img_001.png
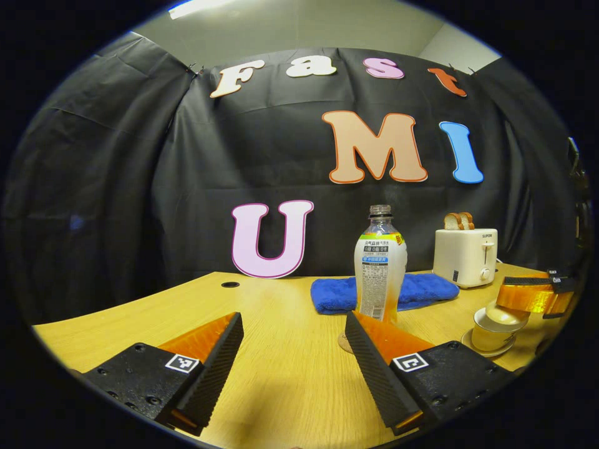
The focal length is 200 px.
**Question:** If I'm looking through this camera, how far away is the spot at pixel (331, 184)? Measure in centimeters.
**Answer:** From the viewpoint of this photo, the spot at pixel (331, 184) is 63.0 cm away.

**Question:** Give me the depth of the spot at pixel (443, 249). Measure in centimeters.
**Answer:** Relative to the camera, the spot at pixel (443, 249) sits at a depth of 44.9 cm.

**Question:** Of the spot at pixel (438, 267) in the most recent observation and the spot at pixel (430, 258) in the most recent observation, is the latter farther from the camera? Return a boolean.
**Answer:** true

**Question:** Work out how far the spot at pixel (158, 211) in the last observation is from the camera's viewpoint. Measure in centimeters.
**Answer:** In camera coordinates, the spot at pixel (158, 211) in the last observation has a depth of 60.4 cm.

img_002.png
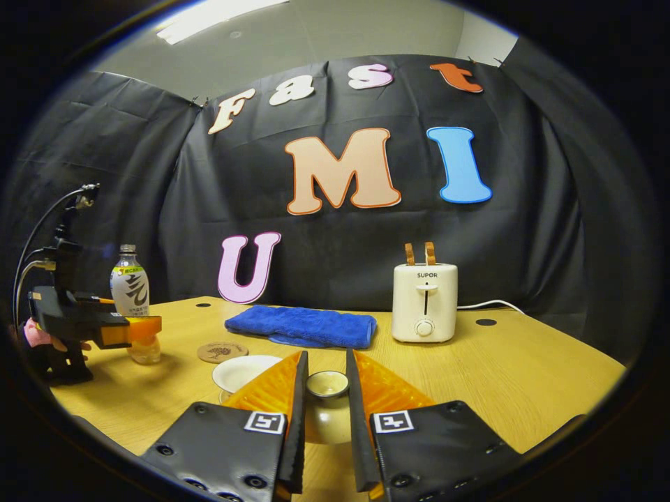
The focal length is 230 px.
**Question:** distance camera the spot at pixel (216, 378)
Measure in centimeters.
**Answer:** Seen from the camera, the spot at pixel (216, 378) lies at a depth of 15.9 cm.

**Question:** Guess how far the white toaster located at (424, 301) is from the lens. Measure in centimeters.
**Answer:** From the lens, the white toaster located at (424, 301) is about 38.0 cm away.

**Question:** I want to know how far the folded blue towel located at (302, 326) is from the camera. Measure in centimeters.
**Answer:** In this image, the depth of the folded blue towel located at (302, 326) is roughly 44.5 cm.

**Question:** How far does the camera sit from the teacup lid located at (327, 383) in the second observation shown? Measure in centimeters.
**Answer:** Relative to the camera, the teacup lid located at (327, 383) in the second observation shown sits at a depth of 10.5 cm.

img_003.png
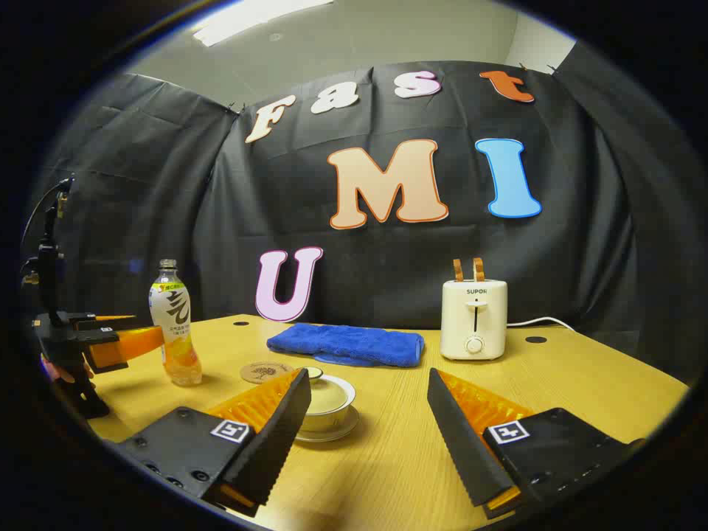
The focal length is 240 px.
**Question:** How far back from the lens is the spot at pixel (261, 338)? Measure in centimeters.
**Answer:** From the viewpoint of this photo, the spot at pixel (261, 338) is 57.8 cm away.

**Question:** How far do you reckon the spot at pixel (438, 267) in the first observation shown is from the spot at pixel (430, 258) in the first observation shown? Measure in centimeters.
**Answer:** The spot at pixel (438, 267) in the first observation shown and the spot at pixel (430, 258) in the first observation shown sit about 10.0 cm from each other.

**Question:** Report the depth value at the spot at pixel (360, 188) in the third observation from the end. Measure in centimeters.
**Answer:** Along the camera's viewing axis, the spot at pixel (360, 188) in the third observation from the end is 60.7 cm out.

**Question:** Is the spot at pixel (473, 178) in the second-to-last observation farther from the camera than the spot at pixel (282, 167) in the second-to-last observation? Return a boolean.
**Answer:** false

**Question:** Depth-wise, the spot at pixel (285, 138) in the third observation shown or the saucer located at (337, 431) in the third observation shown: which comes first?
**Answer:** Between the spot at pixel (285, 138) in the third observation shown and the saucer located at (337, 431) in the third observation shown, the one more in the foreground is the saucer located at (337, 431) in the third observation shown.

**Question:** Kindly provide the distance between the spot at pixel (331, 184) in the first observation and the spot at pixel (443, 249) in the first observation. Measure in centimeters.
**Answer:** distance from the spot at pixel (331, 184) in the first observation to the spot at pixel (443, 249) in the first observation is roughly 41.6 cm

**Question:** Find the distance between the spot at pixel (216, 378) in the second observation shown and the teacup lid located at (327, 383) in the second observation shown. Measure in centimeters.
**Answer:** As the crow flies, the spot at pixel (216, 378) in the second observation shown to the teacup lid located at (327, 383) in the second observation shown is 13.4 cm.

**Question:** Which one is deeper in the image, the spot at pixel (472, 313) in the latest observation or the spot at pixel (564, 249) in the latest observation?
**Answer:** Of the spot at pixel (564, 249) in the latest observation and the spot at pixel (472, 313) in the latest observation, the one farther from the camera is the spot at pixel (564, 249) in the latest observation.

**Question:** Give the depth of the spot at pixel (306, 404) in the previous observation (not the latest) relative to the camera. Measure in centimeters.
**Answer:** The depth of the spot at pixel (306, 404) in the previous observation (not the latest) is 9.1 cm.

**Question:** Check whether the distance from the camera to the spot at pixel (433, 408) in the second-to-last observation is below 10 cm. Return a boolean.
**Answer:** true

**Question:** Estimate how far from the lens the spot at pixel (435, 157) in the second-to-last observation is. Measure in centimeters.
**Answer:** Measured from the camera, the spot at pixel (435, 157) in the second-to-last observation is 59.8 cm away.

